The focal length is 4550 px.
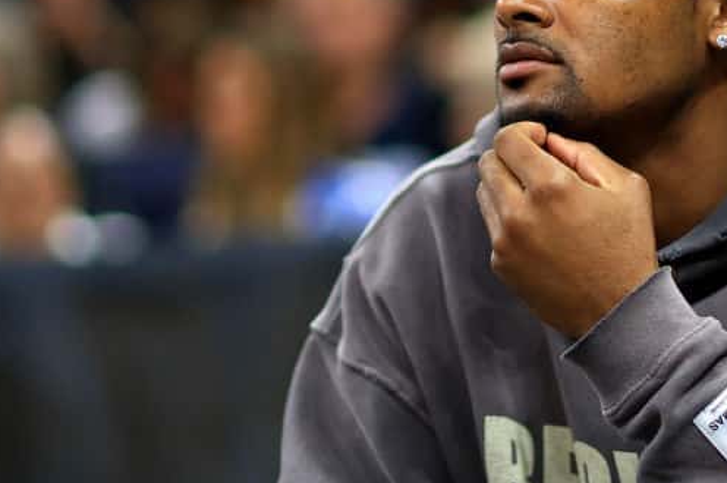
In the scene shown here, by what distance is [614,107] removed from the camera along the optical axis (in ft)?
17.8

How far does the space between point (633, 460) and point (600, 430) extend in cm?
10

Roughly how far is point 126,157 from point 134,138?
30cm

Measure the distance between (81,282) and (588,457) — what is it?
6.03 metres

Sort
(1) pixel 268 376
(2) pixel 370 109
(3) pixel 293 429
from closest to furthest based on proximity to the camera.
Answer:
(3) pixel 293 429 < (1) pixel 268 376 < (2) pixel 370 109

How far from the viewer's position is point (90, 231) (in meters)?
12.9

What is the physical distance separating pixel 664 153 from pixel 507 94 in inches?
12.9

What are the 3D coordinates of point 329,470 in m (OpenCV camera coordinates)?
(-0.04, 0.28, 5.60)

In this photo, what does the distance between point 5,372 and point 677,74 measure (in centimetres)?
604

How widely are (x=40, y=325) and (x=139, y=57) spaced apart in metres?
3.99

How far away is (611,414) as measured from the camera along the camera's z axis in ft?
16.3

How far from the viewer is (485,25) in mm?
14110

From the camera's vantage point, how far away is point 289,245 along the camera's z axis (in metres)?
11.3

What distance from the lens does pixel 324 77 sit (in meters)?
13.1

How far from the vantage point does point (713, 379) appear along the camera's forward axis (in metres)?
4.84

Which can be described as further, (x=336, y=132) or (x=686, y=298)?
(x=336, y=132)

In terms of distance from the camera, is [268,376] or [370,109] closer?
[268,376]

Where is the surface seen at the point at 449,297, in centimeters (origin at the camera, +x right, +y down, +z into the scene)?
(11, 7, 567)

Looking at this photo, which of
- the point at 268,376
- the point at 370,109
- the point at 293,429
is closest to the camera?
the point at 293,429

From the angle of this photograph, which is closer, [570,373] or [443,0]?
[570,373]

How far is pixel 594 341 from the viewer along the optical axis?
16.3 ft

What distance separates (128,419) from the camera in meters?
11.4

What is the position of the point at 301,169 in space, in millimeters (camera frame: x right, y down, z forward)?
(-172, -198, 12527)
